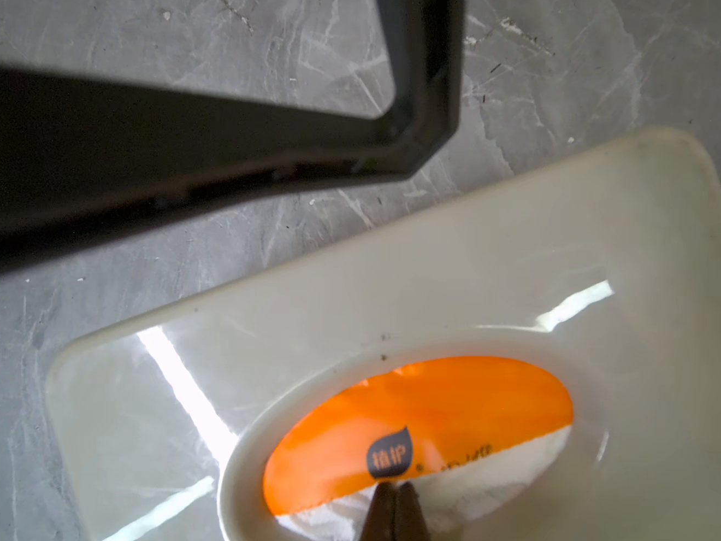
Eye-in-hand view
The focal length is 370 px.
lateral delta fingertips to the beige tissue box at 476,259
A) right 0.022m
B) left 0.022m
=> A) right 0.022m
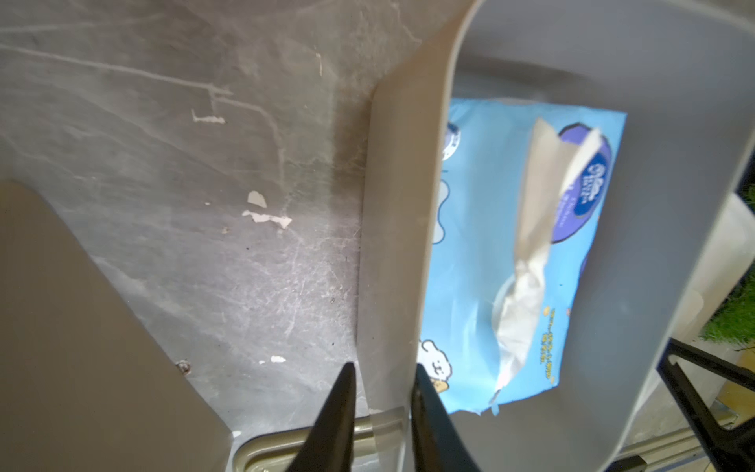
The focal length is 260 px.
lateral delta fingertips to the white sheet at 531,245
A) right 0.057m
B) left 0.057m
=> A) right 0.057m
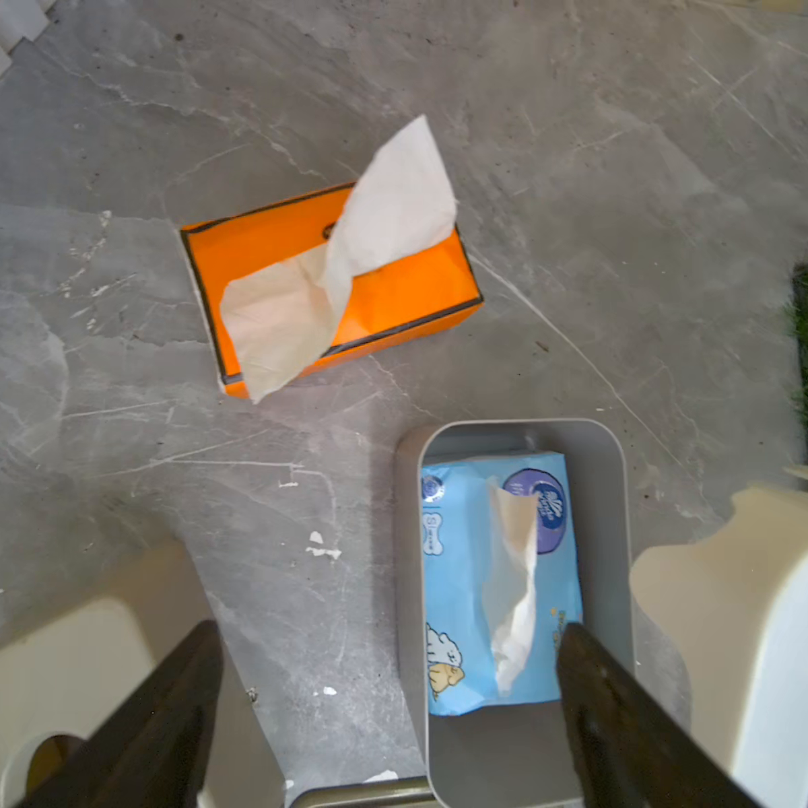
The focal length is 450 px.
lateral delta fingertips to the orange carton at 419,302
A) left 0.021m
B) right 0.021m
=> B) right 0.021m
